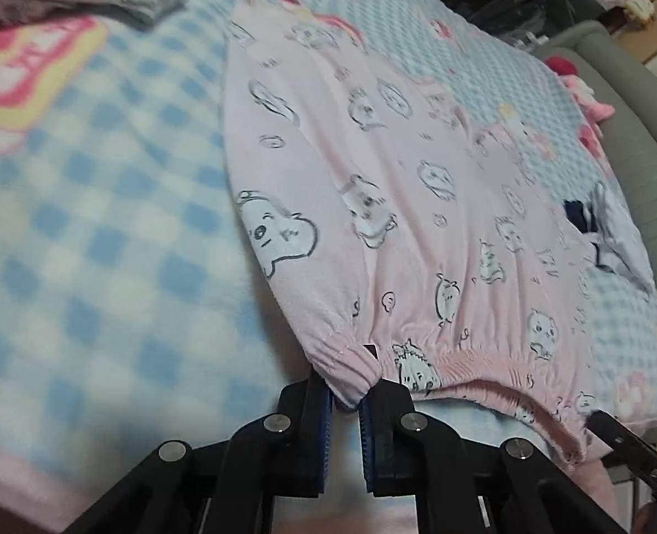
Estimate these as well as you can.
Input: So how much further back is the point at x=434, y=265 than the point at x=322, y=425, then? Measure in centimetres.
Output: 11.3 cm
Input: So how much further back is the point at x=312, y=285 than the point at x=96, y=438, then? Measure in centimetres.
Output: 4.6 cm
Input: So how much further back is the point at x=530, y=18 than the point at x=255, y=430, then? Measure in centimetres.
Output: 137.6 cm
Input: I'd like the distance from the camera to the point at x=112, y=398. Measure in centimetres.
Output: 8.6 cm
